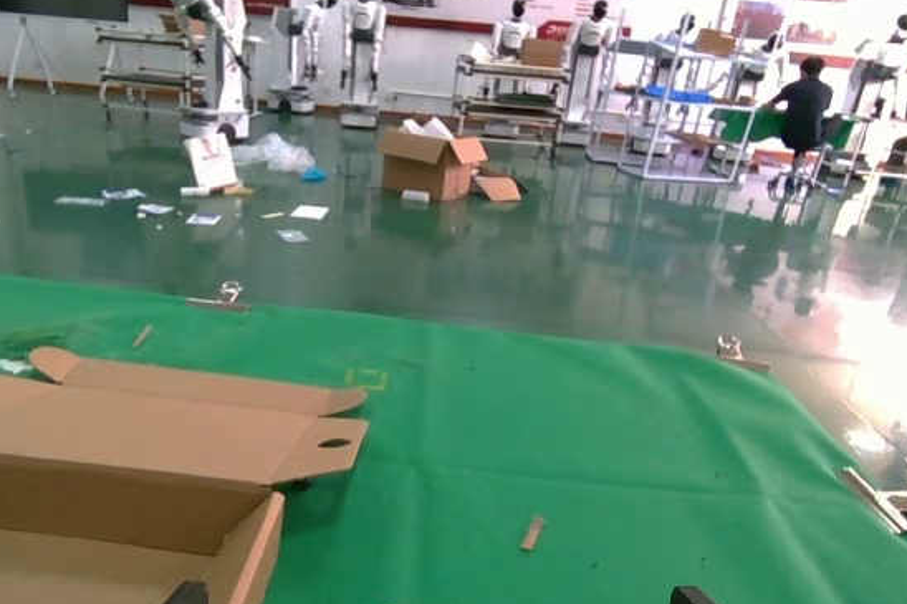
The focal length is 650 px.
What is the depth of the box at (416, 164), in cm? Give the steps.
Actual size ≈ 56.7 cm
Edge pixels: (384, 161), (472, 170)
Size in pixels = √((472 − 384)² + (170 − 161)²) = 88 px
Depth = focal length × actual size ÷ size in pixels = 650 × 56.7 ÷ 88 = 418.8 cm
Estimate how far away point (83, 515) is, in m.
0.398
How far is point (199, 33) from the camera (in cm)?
512.1
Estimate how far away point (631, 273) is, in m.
3.510
